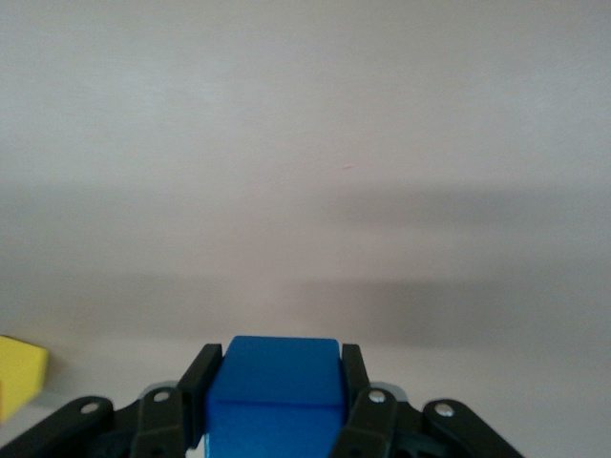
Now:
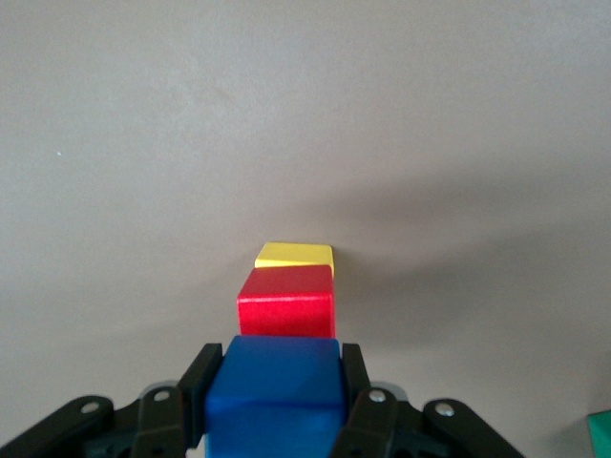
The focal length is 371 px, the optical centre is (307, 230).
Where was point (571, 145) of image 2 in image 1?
[219, 330]
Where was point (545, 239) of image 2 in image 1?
hidden
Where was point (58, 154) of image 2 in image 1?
out of view
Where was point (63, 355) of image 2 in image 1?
out of view
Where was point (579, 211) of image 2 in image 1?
hidden
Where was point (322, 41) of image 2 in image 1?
[41, 206]
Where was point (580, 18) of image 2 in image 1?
[230, 246]
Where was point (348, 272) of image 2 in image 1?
[48, 371]
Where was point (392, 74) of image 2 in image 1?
[91, 244]
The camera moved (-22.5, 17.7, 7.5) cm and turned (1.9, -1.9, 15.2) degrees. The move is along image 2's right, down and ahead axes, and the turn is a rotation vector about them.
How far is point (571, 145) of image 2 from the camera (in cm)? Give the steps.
Match in image 1: (219, 330)
Lens distortion: small
With the camera's turn undone = (219, 330) rotated by (-1.9, 1.9, -15.2) degrees = (262, 361)
Parallax in x = 262 - 571 = -309 px
Pixels from centre = 262 - 307 = -45 px
Depth = (focal length · move right - pixels from centre · move ahead) / parallax = (371 · (-22.5) - (-45) · 7.5) / (-309) = (-8347.5 - (-337.5)) / (-309) = -8010 / (-309) = 25.9 cm
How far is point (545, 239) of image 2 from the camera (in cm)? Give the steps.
Match in image 1: hidden, so can't triangulate
Estimated depth ≈ 27.0 cm
